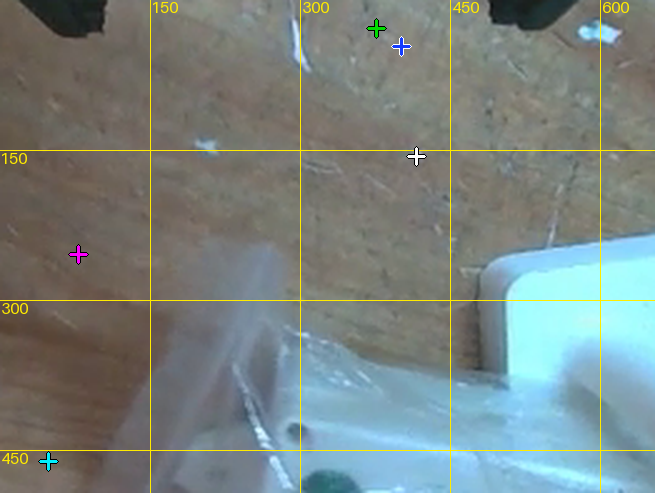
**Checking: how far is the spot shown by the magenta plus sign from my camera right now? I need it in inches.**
7.4 inches

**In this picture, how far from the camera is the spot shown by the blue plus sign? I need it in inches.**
7.6 inches

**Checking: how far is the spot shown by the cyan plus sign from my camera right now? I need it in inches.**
7.7 inches

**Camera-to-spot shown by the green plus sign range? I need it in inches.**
7.6 inches

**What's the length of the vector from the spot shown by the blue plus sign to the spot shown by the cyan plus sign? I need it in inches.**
4.3 inches

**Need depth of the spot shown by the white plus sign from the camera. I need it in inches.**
7.9 inches

